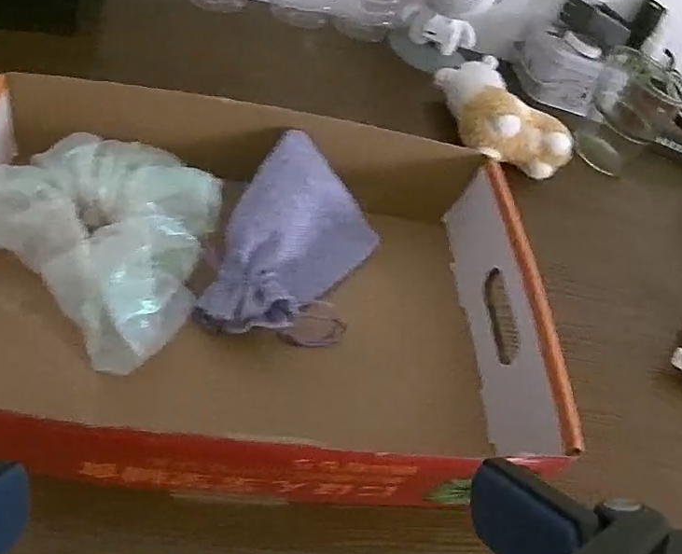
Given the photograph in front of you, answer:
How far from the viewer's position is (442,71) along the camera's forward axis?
62.6cm

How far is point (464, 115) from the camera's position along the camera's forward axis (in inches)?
22.98

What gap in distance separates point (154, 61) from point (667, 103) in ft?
1.514

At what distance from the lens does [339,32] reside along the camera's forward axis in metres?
0.672

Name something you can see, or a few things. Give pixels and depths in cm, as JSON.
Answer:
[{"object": "pale green scrunchie", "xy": [109, 238], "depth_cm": 36.2}, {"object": "cardboard box", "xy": [230, 471], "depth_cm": 30.9}, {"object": "lilac pouch", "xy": [291, 238], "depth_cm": 40.3}]

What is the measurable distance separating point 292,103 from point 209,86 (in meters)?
0.071

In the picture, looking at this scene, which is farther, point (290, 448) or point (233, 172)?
point (233, 172)

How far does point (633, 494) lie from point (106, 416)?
33.7 centimetres

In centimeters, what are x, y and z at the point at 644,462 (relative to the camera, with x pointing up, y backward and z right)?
(-12.6, -44.4, 21.5)

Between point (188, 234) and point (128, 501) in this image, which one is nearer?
point (128, 501)

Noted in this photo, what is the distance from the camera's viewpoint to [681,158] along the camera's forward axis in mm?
736

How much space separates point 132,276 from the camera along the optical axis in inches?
13.90

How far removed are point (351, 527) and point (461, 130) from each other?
1.188ft

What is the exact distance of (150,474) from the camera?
0.309 m

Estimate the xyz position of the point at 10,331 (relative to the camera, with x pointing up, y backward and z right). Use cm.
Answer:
(-3.0, -35.6, -18.2)

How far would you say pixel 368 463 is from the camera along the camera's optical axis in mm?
306

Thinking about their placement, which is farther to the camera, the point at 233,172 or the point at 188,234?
the point at 233,172

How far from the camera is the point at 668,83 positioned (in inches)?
24.87
